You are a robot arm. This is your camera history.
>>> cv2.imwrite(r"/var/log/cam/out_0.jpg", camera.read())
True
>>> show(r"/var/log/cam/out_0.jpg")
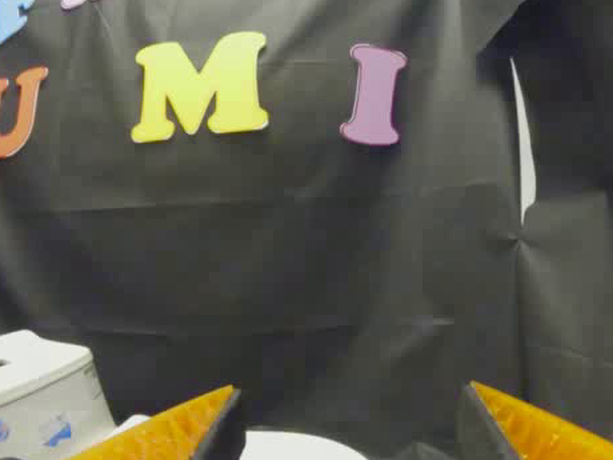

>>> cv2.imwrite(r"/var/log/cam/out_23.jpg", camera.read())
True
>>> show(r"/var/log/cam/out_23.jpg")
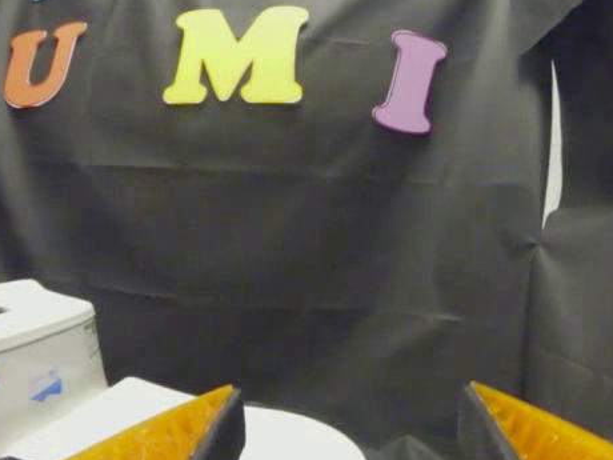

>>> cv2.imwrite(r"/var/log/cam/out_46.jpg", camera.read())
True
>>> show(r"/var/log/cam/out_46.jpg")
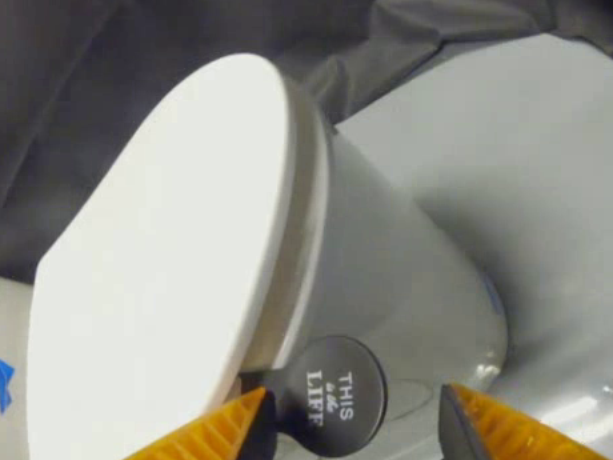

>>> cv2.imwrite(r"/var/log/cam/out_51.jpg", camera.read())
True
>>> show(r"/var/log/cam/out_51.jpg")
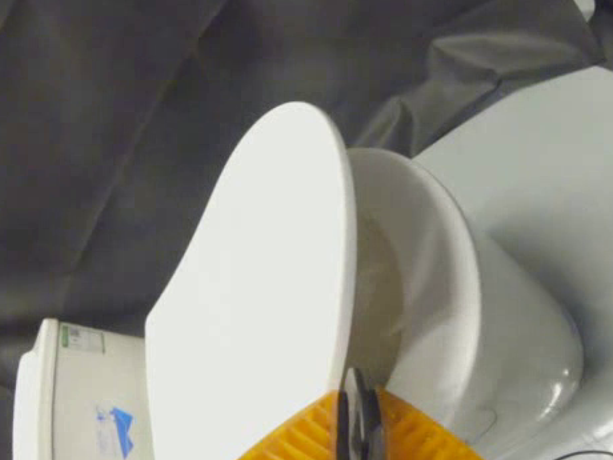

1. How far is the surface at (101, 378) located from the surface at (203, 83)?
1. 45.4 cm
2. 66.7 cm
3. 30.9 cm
2.
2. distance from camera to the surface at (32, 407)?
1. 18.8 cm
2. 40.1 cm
2.
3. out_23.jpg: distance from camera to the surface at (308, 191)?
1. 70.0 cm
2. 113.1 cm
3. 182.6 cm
2.
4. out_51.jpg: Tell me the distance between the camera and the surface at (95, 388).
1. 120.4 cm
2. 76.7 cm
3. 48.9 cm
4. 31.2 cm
3.
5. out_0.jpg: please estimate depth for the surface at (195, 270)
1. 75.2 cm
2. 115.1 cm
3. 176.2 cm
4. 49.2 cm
2.
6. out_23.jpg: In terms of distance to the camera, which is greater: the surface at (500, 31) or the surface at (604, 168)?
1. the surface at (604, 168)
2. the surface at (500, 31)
2.
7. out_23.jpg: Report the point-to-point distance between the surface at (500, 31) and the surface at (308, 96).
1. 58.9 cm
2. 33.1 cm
1.
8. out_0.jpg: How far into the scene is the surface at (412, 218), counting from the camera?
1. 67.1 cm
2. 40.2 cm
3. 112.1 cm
3.
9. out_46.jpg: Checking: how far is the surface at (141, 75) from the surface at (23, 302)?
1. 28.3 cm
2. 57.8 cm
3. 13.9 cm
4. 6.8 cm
2.
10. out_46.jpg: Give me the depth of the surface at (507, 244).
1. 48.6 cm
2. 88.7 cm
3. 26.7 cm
1.
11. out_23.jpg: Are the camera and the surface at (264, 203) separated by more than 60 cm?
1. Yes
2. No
1.
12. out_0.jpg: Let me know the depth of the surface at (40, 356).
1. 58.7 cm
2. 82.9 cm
1.
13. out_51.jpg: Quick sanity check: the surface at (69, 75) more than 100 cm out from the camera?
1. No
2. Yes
1.
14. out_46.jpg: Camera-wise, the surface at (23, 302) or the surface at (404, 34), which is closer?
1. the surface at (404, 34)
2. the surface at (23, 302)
2.
